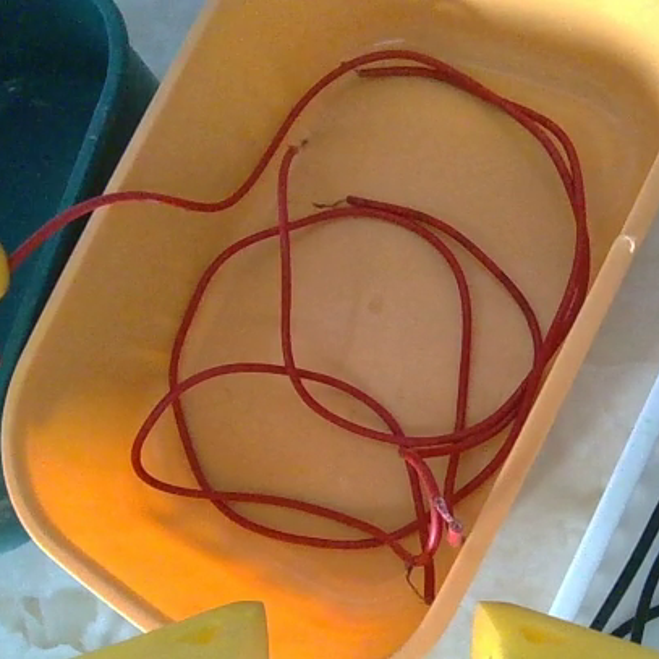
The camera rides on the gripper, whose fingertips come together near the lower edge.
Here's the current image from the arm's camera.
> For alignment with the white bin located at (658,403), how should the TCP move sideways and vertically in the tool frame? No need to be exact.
Right 7 cm / up 0 cm
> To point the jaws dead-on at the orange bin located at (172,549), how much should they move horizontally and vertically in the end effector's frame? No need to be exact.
Left 7 cm / down 8 cm
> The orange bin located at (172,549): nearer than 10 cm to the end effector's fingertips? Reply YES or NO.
NO
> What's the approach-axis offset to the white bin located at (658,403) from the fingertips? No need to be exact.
Around 7 cm
